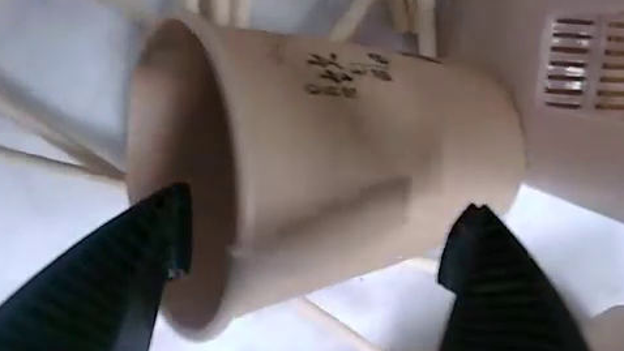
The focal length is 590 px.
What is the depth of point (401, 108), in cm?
13.5
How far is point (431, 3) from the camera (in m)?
0.19
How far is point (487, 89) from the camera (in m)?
0.16
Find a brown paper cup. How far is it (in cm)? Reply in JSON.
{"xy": [332, 158], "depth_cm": 12.1}
